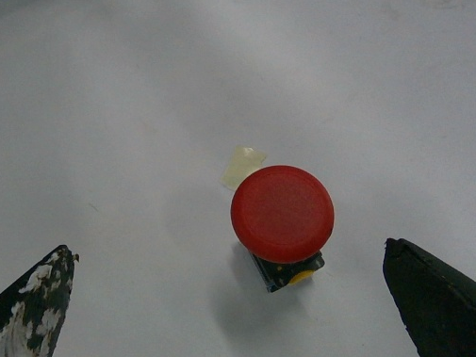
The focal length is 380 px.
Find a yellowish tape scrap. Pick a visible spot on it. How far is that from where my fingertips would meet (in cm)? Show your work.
Where the fingertips would meet: at (232, 256), depth: about 10.0 cm
Yellowish tape scrap: at (242, 165), depth: about 23.4 cm
Forward = object depth - fingertip depth = 23.4 - 10.0 = 13.4 cm
Right of the fingertips: about 1.8 cm
Down from the fingertips: about -2.6 cm
Straight-line distance = sqrt(forward^2 + right^2 + down^2) = sqrt(13.4^2 + 1.8^2 + (-2.6)^2) = 13.8 cm
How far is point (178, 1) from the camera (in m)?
0.314
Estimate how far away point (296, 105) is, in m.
0.249
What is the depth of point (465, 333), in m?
0.075
